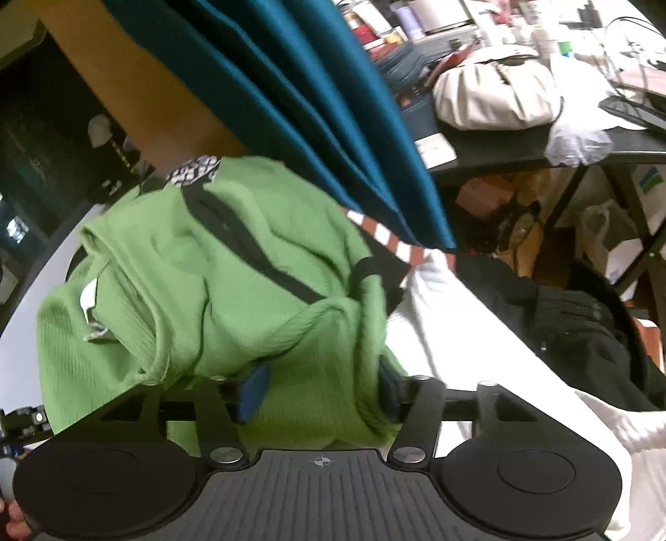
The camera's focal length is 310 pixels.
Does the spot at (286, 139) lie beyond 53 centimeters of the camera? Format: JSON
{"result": false}
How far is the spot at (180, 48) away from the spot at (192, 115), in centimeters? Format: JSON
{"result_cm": 15.9}
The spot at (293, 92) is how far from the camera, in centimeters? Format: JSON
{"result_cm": 25.4}
